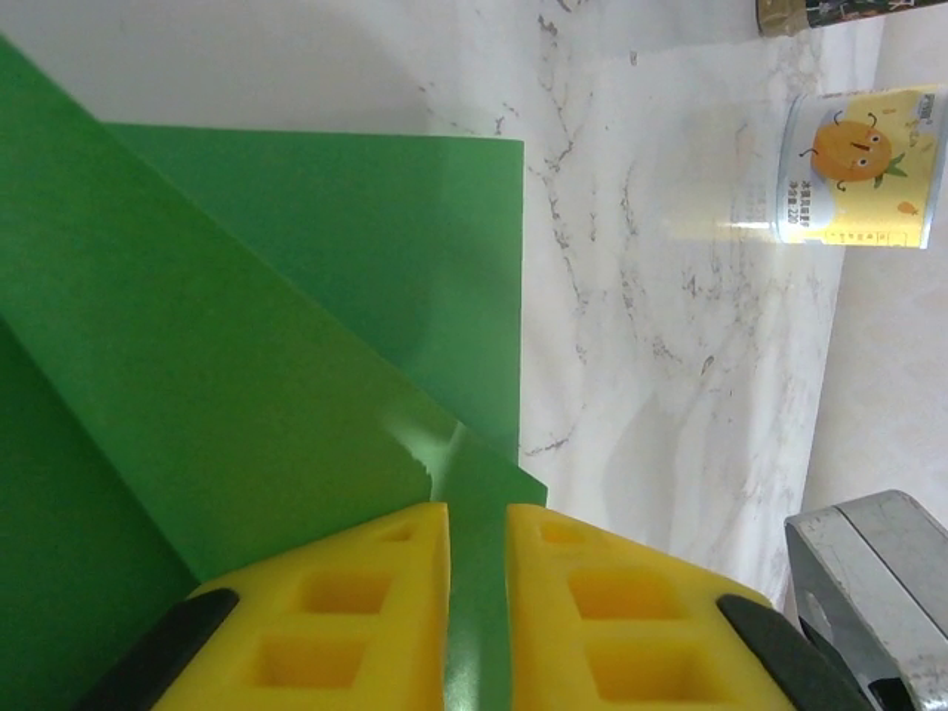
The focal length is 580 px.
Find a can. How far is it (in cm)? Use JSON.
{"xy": [861, 169], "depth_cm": 25.6}
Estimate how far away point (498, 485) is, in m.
0.11
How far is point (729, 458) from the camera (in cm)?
28.3
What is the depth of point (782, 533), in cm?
49.7
